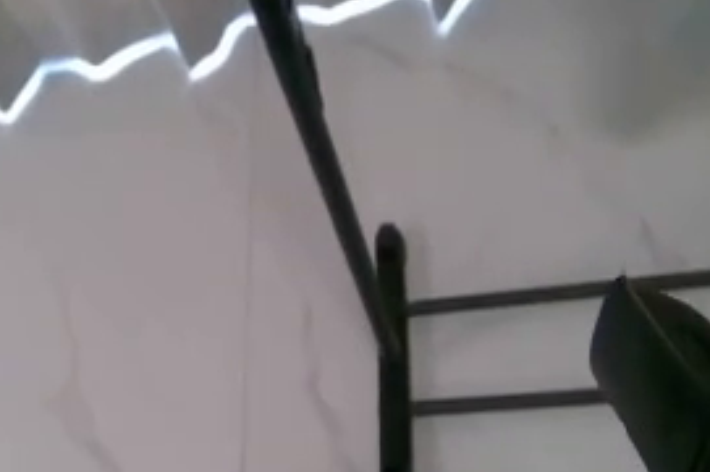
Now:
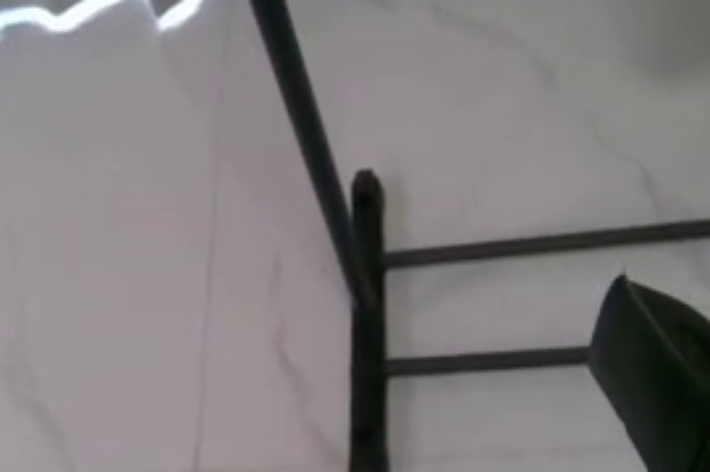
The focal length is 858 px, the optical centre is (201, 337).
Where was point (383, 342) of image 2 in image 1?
[408, 384]
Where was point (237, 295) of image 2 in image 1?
[272, 339]
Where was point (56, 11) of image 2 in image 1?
[94, 62]
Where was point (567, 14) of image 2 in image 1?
[571, 70]
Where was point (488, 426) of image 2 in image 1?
[504, 461]
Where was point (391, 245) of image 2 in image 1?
[413, 294]
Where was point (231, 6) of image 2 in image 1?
[257, 60]
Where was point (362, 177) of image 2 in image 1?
[385, 230]
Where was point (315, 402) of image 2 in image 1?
[347, 440]
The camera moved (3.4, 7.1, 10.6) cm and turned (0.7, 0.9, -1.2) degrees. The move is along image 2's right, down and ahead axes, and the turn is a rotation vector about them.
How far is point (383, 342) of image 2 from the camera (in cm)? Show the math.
In image 1: (408, 384)
Lens distortion: small
Without the rotation = (408, 384) rotated by (-0.7, -0.9, 1.2) degrees = (393, 399)
Disparity in y = 399 − 342 = 57 px
Pixels from centre = 399 − 337 = 62 px
Depth = (focal length × move down − pixels from centre × move ahead) ÷ disparity = (858 × 7.1 − 62 × 10.6) ÷ 57 = (6091.8 − 657.2) ÷ 57 = 5434.6 ÷ 57 = 95.3 cm
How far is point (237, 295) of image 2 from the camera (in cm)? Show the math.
In image 1: (272, 339)
Lens distortion: small
Without the rotation = (272, 339) rotated by (-0.7, -0.9, 1.2) degrees = (258, 351)
Disparity in y = 351 − 295 = 56 px
Pixels from centre = 351 − 337 = 14 px
Depth = (focal length × move down − pixels from centre × move ahead) ÷ disparity = (858 × 7.1 − 14 × 10.6) ÷ 56 = (6091.8 − 148.4) ÷ 56 = 5943.4 ÷ 56 = 106.1 cm
